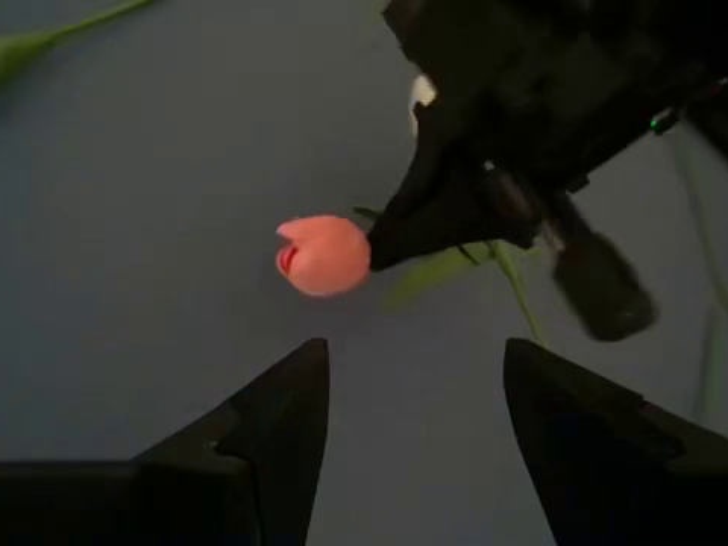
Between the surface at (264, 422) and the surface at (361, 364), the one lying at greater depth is the surface at (361, 364).
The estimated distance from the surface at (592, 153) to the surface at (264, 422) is 171 millimeters.
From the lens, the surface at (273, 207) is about 332 millimeters away.
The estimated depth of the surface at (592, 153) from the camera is 187 millimeters.
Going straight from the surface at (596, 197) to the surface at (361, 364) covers 297 millimeters.
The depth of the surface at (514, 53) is 155 millimeters.
